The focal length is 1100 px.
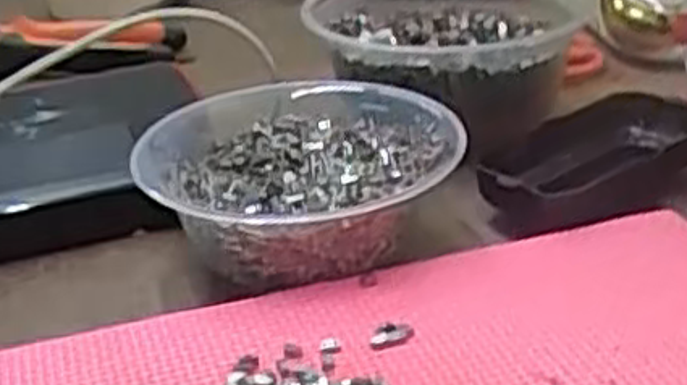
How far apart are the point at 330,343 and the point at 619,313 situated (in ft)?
0.312

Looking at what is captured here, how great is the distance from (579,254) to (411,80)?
0.122 metres

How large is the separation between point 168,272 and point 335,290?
87mm

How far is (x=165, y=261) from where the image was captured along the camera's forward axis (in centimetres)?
44.9

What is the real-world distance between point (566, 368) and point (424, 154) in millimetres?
101

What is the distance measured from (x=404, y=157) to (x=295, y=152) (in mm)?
61

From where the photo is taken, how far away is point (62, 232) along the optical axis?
456mm

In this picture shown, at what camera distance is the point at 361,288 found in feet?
1.281

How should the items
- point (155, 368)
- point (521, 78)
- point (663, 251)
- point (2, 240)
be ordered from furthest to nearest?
point (521, 78) > point (2, 240) > point (663, 251) > point (155, 368)

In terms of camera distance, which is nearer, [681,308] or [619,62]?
[681,308]

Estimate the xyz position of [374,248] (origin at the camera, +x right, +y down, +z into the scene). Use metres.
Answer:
(0.011, 0.020, 0.398)

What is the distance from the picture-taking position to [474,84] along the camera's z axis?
19.21 inches

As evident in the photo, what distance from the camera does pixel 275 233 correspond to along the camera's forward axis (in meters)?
0.375

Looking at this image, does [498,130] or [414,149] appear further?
[498,130]

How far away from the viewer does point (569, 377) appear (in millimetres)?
338

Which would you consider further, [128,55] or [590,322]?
[128,55]

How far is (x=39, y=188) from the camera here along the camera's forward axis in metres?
0.456

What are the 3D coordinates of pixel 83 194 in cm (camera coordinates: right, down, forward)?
(-10.9, 0.1, 45.6)

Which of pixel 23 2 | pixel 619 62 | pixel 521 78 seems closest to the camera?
pixel 521 78

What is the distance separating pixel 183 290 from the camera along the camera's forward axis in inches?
16.82

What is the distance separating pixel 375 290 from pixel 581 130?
0.151 meters

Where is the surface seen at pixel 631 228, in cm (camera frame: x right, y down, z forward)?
(10.9, 1.4, 42.0)

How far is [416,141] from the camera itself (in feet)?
1.360
